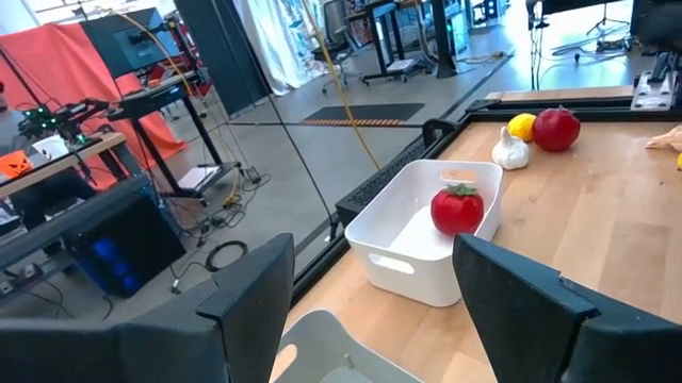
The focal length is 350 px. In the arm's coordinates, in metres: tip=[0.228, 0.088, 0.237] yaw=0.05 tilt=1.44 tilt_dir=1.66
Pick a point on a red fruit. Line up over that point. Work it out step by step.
Red fruit: pixel (458, 201)
Going straight down, the gripper lands: below the picture
Error right in the picture ≈ 0.088 m
Error up in the picture ≈ 0.277 m
Picture right, in the arm's axes = (cos(yaw), sin(yaw)) = (cos(0.05), sin(0.05)) = (0.999, 0.050)
Picture up, in the arm's axes = (-sin(yaw), cos(yaw)) = (-0.050, 0.999)
Move = error right × picture right + error up × picture up = 0.088 × (0.999, 0.050) + 0.277 × (-0.050, 0.999) = (0.074, 0.281) m
Goal = tip + move = (0.228, 0.088) + (0.074, 0.281) = (0.302, 0.369) m
Distance to move = √(0.074² + 0.281²) = 0.291 m
Already lined up (within 0.02 m)? 0.291 ≥ 0.02, so no
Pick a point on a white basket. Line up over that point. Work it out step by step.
White basket: pixel (422, 270)
Going straight down, the gripper lands: below the picture
Error right in the picture ≈ 0.024 m
Error up in the picture ≈ 0.193 m
Picture right, in the arm's axes = (cos(yaw), sin(yaw)) = (cos(0.05), sin(0.05)) = (0.999, 0.050)
Picture up, in the arm's axes = (-sin(yaw), cos(yaw)) = (-0.050, 0.999)
Move = error right × picture right + error up × picture up = 0.024 × (0.999, 0.050) + 0.193 × (-0.050, 0.999) = (0.014, 0.194) m
Goal = tip + move = (0.228, 0.088) + (0.014, 0.194) = (0.242, 0.282) m
Distance to move = √(0.014² + 0.194²) = 0.195 m
Already lined up (within 0.02 m)? 0.195 ≥ 0.02, so no
